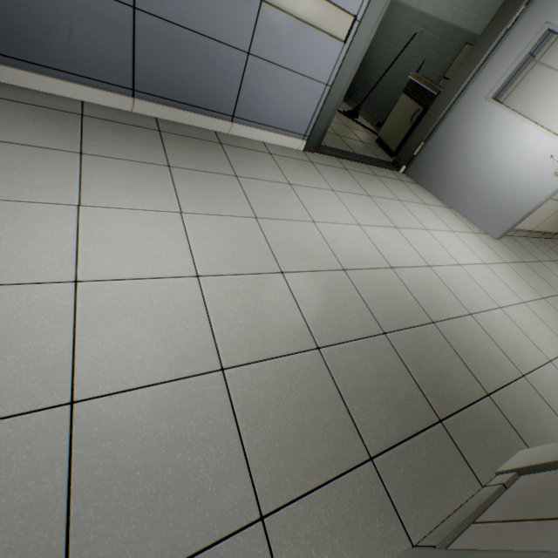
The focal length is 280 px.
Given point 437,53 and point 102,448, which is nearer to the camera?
point 102,448

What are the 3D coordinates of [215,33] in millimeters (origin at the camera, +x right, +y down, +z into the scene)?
(-468, -1818, 2066)

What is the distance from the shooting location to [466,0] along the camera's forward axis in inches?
150

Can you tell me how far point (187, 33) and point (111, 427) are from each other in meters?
2.51

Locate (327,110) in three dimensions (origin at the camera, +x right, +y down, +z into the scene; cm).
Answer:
(49, -170, 282)

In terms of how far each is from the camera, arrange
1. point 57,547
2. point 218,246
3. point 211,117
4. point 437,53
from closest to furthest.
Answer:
point 57,547
point 218,246
point 211,117
point 437,53

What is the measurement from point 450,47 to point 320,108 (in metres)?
2.87

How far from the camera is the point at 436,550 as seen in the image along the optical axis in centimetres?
88

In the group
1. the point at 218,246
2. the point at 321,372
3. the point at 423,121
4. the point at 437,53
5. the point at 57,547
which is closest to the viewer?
the point at 57,547

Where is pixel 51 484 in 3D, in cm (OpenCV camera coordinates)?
(-62, 56, 76)

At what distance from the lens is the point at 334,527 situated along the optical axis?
94 cm

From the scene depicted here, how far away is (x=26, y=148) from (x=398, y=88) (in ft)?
17.5

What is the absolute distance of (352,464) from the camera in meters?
1.10

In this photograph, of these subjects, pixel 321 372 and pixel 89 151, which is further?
pixel 89 151

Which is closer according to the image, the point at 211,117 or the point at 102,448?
the point at 102,448

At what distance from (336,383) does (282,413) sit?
1.04 ft

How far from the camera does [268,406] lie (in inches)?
44.1

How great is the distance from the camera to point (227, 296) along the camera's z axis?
4.61ft

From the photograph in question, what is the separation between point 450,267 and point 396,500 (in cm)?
212

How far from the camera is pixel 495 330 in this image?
2156mm

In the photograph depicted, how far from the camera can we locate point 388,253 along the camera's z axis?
7.58 feet

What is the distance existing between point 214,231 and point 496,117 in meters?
3.46

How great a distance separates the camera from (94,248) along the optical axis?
129cm
